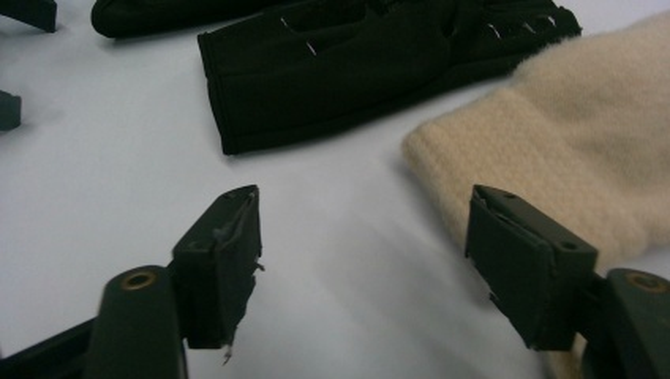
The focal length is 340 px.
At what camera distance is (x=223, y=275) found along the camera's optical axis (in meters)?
0.068

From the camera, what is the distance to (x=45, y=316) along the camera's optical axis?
0.430 feet

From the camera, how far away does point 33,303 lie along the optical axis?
134 millimetres

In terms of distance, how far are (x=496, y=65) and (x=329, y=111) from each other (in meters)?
0.086

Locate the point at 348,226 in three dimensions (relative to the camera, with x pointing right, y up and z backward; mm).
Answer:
(6, -15, -138)

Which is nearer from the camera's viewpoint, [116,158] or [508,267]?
[508,267]

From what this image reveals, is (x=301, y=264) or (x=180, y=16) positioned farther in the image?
(x=180, y=16)

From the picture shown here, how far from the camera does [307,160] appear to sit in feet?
0.511

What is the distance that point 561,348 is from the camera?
0.069 m

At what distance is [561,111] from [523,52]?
0.056m

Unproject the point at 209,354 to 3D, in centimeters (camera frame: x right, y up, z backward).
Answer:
(-4.3, -5.7, -11.8)

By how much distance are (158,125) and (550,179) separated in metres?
0.178

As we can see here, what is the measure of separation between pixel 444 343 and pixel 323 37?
0.150 meters

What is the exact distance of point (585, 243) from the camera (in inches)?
2.57

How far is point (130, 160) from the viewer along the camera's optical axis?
167 mm

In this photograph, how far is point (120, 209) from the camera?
153 mm
